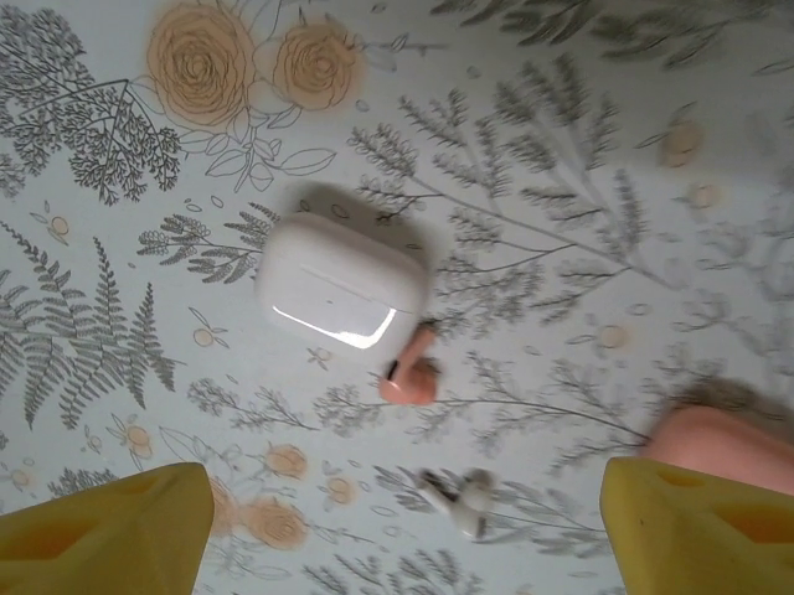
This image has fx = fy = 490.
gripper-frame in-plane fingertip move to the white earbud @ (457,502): Right 2.3 centimeters; down 9.4 centimeters.
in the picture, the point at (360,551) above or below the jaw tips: Below.
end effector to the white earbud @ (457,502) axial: 7.9 centimeters.
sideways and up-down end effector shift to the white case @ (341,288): Left 2.0 centimeters; up 0.6 centimeters.
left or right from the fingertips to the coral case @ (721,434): Right.
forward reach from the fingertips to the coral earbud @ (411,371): 8.3 centimeters.
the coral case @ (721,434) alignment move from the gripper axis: Right 10.7 centimeters; down 3.8 centimeters.
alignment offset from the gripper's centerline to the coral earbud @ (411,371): Right 0.3 centimeters; down 3.0 centimeters.
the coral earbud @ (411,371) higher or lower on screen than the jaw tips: Higher.
